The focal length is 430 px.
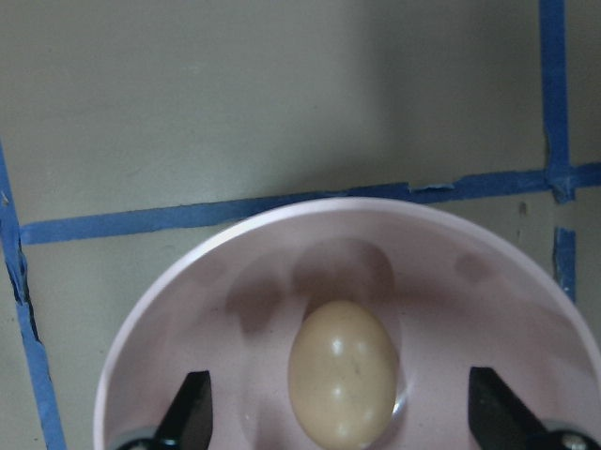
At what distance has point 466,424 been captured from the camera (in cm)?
17.5

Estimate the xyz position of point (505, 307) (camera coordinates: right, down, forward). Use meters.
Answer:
(0.066, 0.027, 0.143)

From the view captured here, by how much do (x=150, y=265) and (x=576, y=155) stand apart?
7.25 inches

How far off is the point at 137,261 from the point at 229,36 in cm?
10.2

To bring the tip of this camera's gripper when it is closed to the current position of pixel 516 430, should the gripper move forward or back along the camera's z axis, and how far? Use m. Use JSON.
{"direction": "back", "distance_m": 0.048}

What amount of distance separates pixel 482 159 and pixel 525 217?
3.1cm

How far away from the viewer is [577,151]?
6.93 inches

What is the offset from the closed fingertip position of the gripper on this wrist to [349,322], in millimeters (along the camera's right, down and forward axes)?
(5, -21, 3)

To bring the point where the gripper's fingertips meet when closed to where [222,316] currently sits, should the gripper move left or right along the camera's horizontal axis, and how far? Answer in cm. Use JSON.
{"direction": "left", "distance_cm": 4.5}

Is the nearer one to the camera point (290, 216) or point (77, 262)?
point (290, 216)

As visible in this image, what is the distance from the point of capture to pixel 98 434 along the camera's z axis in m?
0.13

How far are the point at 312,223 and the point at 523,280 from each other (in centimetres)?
6.5

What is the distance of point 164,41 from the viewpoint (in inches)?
6.86

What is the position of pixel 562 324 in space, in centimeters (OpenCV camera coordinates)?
(7.4, 2.9, 12.4)

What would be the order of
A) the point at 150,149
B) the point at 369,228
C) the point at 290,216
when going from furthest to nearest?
1. the point at 150,149
2. the point at 369,228
3. the point at 290,216

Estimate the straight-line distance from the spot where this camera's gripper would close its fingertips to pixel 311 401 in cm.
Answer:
1.2

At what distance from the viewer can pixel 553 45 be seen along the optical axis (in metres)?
0.17

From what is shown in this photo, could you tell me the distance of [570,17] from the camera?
0.17m

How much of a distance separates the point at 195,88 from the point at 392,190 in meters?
0.09

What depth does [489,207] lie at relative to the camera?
0.593ft

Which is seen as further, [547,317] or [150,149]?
[150,149]

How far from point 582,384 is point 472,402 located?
0.109 ft

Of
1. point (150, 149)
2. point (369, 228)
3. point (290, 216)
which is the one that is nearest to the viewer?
point (290, 216)

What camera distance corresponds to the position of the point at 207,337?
0.17 metres

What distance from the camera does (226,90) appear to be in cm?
17.7

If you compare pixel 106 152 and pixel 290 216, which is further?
pixel 106 152

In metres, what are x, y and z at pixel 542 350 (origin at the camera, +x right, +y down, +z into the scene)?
(0.075, 0.040, 0.137)
